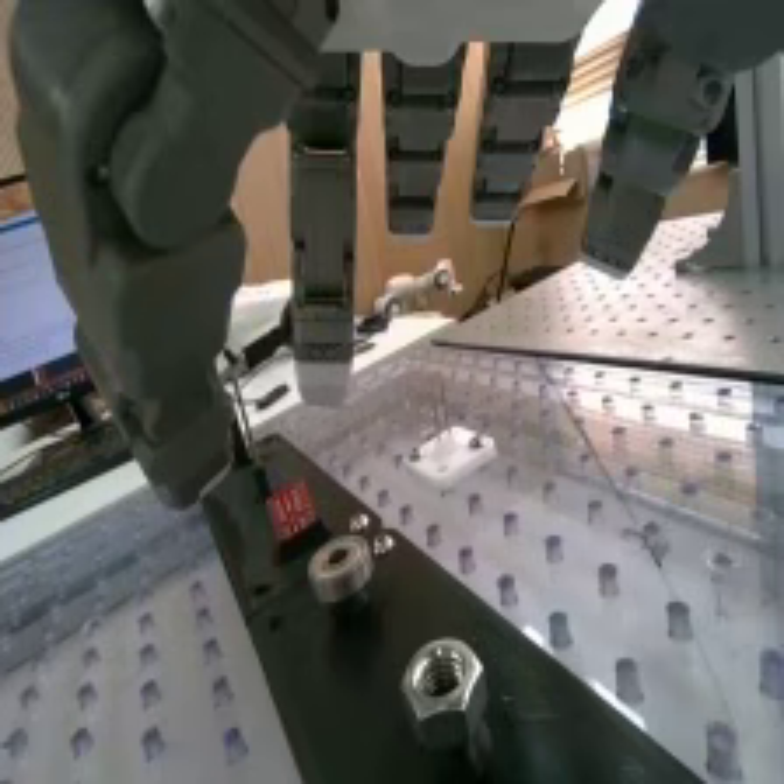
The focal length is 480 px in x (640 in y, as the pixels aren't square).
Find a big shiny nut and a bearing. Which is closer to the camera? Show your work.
Big shiny nut: at (442, 673), depth ≈ 12.0 cm
Bearing: at (344, 568), depth ≈ 16.6 cm
Compare the depths: 12.0 < 16.6
Closer to the camera: big shiny nut
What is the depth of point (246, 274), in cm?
240.8
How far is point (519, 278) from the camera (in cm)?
262.7
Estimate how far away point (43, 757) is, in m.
0.17
